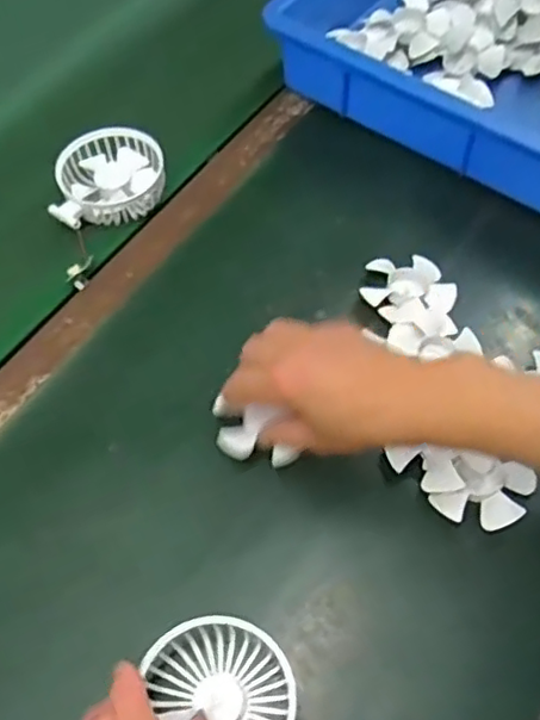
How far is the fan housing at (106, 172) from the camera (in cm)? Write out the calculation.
Edge pixels: (54, 177), (165, 177)
Actual size ~ 9.6 cm
Size in the image = 165 - 54 = 111 px
Focal length ~ 690 px
Depth = focal length * actual size / size in the image = 690 * 9.6 / 111 = 59.7 cm
